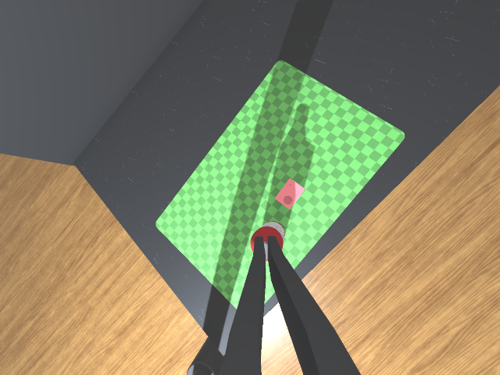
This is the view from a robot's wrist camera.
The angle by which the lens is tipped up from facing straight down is 13 deg.
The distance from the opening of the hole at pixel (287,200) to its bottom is 1.2 cm.
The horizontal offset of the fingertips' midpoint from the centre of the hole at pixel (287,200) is 4.0 cm.
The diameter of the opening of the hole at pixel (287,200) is 2.1 cm.
